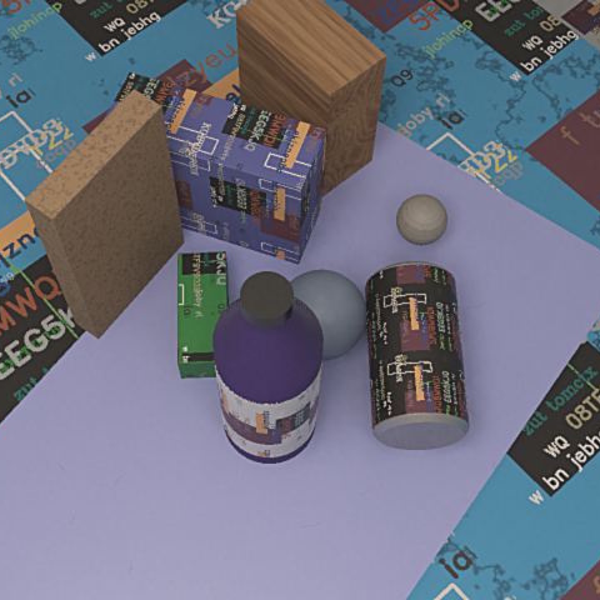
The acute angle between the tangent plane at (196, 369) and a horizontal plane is 89°.
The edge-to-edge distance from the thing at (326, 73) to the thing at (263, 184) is 1.2cm.
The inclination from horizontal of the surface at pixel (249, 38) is 90°.
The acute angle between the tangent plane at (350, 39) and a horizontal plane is 0°.
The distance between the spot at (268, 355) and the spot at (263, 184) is 17.1cm.
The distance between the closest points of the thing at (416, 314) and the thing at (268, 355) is 3.7cm.
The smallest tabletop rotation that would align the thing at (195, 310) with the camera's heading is 5°.
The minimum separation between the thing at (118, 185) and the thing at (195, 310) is 1.4cm.
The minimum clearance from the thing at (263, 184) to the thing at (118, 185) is 0.6cm.
